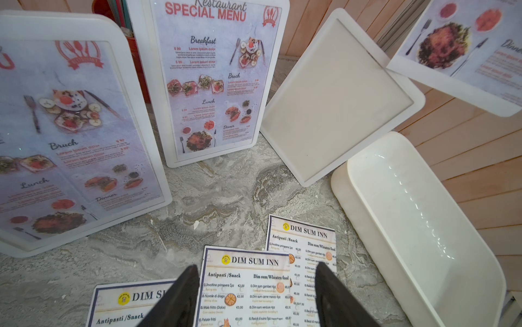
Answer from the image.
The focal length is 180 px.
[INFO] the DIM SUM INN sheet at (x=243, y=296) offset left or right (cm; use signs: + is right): -1.8
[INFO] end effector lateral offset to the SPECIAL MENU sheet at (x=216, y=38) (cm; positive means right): -4.3
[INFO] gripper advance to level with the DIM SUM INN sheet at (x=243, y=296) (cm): 9.4
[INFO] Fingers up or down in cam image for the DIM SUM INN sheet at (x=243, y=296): down
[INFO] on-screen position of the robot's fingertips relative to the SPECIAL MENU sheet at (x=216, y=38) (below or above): below
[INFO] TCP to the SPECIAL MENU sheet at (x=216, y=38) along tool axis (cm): 17.4
